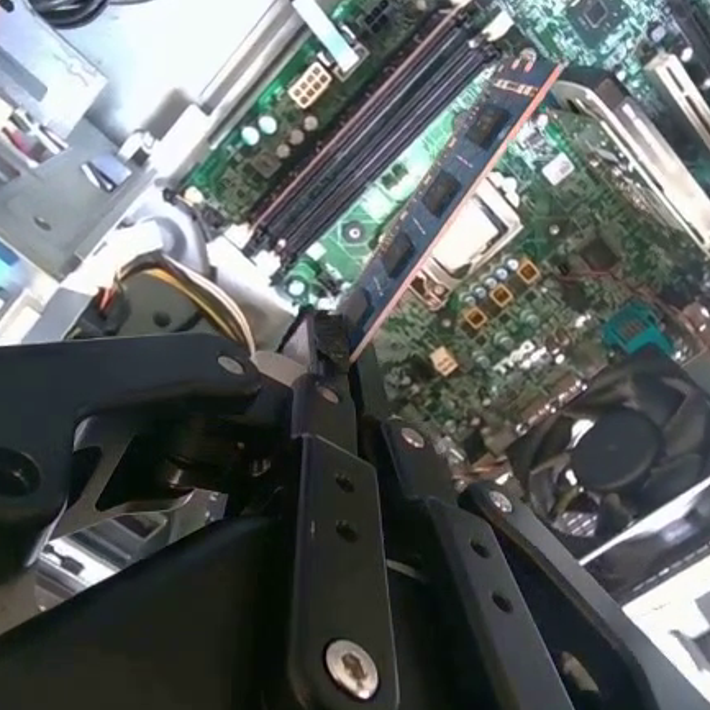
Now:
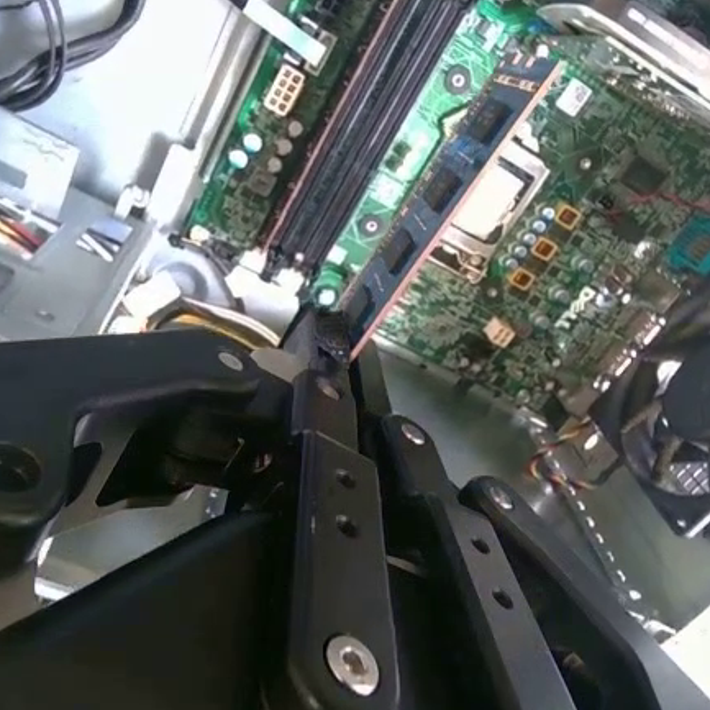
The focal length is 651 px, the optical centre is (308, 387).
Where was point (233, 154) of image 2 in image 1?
[246, 131]
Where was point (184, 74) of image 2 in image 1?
[219, 43]
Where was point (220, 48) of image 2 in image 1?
[259, 29]
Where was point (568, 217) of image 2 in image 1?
[528, 272]
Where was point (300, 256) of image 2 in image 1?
[283, 243]
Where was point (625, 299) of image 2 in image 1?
[558, 359]
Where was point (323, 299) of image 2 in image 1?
[293, 289]
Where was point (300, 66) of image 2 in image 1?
[330, 68]
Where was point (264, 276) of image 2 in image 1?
[245, 252]
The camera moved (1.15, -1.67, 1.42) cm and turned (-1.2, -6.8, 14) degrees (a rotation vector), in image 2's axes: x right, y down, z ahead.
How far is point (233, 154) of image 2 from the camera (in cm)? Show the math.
In image 1: (246, 131)
Lens distortion: small
Without the rotation = (246, 131) rotated by (1.2, 6.8, -14) degrees = (261, 131)
Shift in x = 261 − 233 = 28 px
Pixels from centre = 261 − 308 = -47 px
Depth = (focal length × move right − pixels from centre × move ahead) ÷ shift = (651 × 1.15 − (-47) × 1.42) ÷ 28 = (748.65 − (-66.74)) ÷ 28 = 815.39 ÷ 28 = 29.1 cm
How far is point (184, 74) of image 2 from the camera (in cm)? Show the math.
In image 1: (219, 43)
Lens distortion: small
Without the rotation = (219, 43) rotated by (1.2, 6.8, -14) degrees = (214, 54)
Shift in x = 214 − 184 = 30 px
Pixels from centre = 214 − 308 = -94 px
Depth = (focal length × move right − pixels from centre × move ahead) ÷ shift = (651 × 1.15 − (-94) × 1.42) ÷ 30 = (748.65 − (-133.48)) ÷ 30 = 882.13 ÷ 30 = 29.4 cm
